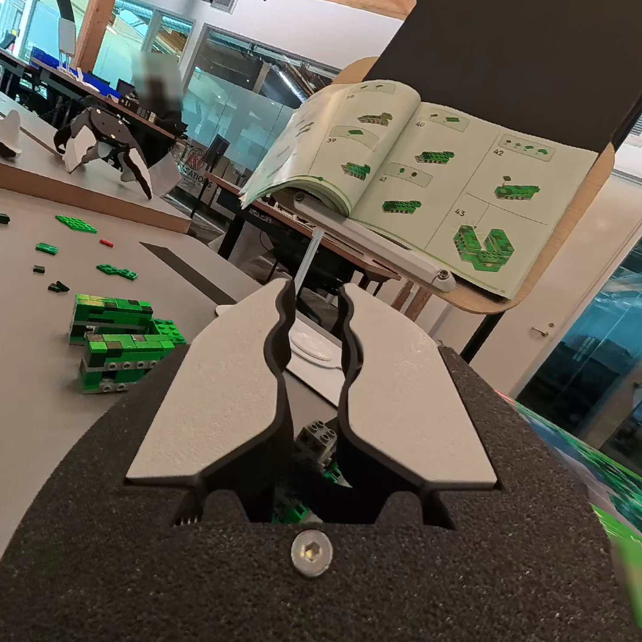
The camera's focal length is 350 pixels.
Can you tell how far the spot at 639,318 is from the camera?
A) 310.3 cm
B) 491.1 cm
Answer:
A) 310.3 cm
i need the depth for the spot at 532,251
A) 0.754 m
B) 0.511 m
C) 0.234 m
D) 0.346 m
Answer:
D) 0.346 m
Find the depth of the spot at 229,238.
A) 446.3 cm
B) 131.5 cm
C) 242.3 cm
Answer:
C) 242.3 cm
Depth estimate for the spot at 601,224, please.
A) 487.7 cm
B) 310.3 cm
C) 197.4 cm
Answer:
B) 310.3 cm
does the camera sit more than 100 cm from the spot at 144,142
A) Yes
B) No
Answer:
A) Yes
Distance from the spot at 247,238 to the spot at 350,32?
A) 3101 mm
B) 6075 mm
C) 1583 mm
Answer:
A) 3101 mm
